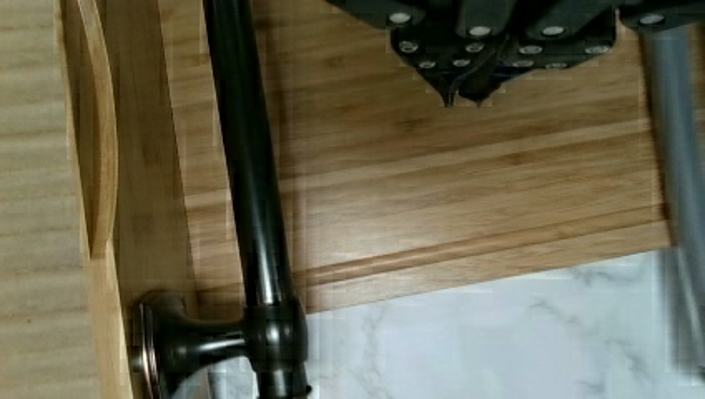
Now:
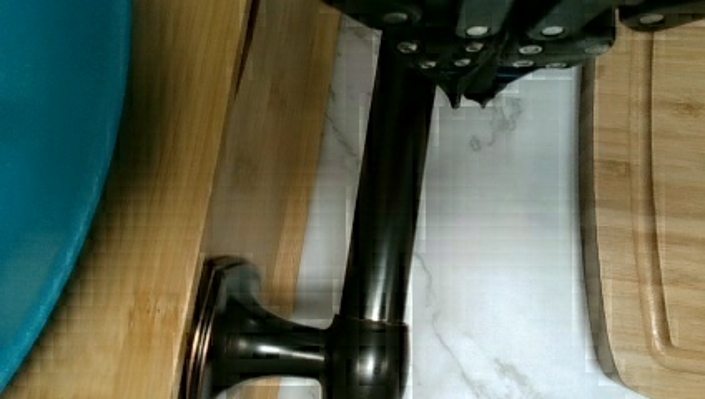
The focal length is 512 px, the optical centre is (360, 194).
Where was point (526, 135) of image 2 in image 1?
out of view
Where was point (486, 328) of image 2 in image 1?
out of view
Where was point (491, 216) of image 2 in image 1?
out of view
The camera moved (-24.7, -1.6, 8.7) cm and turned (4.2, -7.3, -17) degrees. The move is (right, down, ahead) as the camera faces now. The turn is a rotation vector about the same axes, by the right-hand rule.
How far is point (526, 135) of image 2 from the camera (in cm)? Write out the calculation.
Match in image 1: out of view, so can't triangulate
Estimated depth ≈ 23.5 cm
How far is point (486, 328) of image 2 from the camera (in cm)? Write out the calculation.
Match in image 1: out of view, so can't triangulate
Estimated depth ≈ 22.3 cm
